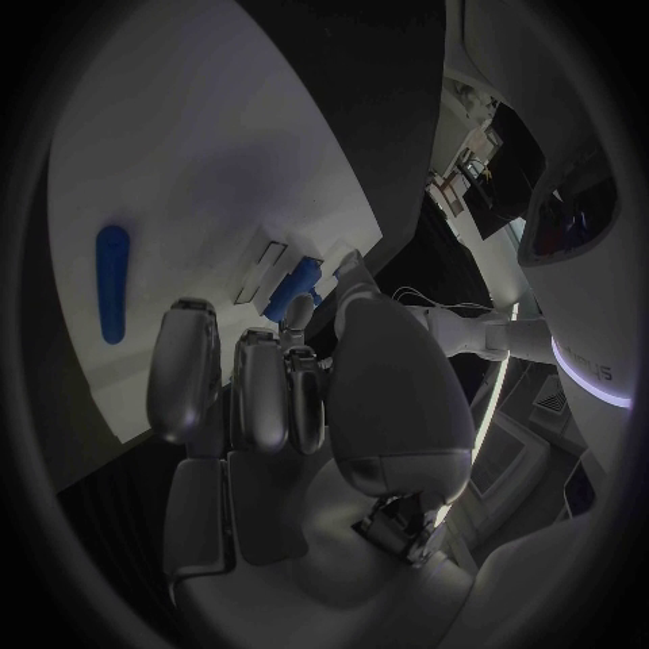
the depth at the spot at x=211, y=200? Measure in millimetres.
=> approximately 72 mm
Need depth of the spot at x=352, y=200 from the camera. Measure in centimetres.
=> approximately 16.2 cm
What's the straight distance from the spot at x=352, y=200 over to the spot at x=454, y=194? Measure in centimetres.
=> approximately 321.2 cm
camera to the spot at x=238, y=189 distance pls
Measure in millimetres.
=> approximately 79 mm
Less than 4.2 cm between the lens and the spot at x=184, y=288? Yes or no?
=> no
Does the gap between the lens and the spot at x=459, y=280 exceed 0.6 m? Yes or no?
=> yes
